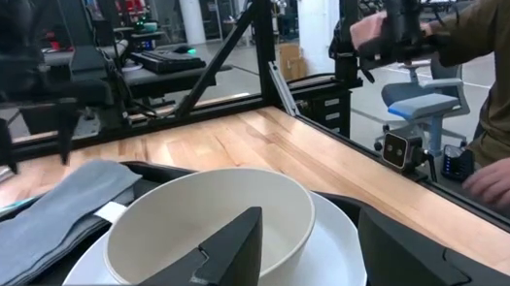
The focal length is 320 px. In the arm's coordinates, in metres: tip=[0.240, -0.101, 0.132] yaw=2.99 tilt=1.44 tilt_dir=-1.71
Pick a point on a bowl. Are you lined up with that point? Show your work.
Bowl: pixel (212, 221)
Where the gripper would land if lowered vertically: below the image
Error right in the image ~ -0.094 m
Error up in the image ~ 0.180 m
Image right, in the arm's axes = (cos(yaw), sin(yaw)) = (cos(2.99), sin(2.99)) = (-0.989, 0.151)
Image up, in the arm's axes = (-sin(yaw), cos(yaw)) = (-0.151, -0.989)
Move = error right * image right + error up * image up = -0.094 * (-0.989, 0.151) + 0.180 * (-0.151, -0.989) = (0.066, -0.192) m
Goal = tip + move = (0.240, -0.101) + (0.066, -0.192) = (0.306, -0.293) m
Distance to move = sqrt(0.066**2 + (-0.192)**2) = 0.203 m
Lined up (within 0.02 m)? 0.203 >= 0.02, so no
